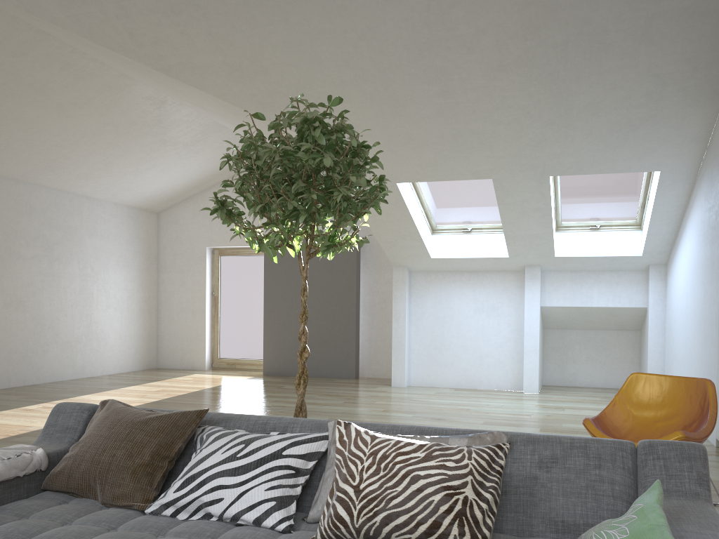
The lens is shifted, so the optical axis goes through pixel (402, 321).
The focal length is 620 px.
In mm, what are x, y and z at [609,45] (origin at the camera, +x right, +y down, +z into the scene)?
(1559, -2077, 4688)

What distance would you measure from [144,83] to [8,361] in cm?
411

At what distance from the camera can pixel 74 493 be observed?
2.26 m

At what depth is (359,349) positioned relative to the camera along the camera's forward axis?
9.95m

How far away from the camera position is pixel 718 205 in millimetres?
5193

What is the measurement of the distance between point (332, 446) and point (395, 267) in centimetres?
682

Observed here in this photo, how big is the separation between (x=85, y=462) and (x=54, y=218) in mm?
7956

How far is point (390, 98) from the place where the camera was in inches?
218

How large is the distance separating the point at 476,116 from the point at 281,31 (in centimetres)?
182

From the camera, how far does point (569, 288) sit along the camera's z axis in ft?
27.5

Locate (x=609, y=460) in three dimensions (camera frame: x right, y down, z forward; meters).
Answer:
(0.66, 0.45, 2.00)

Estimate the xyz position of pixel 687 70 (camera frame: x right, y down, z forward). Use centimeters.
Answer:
(221, -195, 484)

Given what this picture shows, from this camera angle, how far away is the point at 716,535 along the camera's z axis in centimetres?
156

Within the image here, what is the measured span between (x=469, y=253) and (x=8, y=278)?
610cm

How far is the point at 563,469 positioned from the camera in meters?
2.01

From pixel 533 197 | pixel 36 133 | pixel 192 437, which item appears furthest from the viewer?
pixel 36 133

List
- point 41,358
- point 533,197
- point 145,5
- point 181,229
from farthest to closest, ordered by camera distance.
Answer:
point 181,229 → point 41,358 → point 533,197 → point 145,5

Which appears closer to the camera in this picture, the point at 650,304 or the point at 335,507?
the point at 335,507

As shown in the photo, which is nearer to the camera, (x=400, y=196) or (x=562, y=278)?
(x=400, y=196)

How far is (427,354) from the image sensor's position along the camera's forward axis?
893cm

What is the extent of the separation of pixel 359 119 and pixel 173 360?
688cm

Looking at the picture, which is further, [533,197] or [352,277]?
[352,277]

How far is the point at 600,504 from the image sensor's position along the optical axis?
6.36 ft
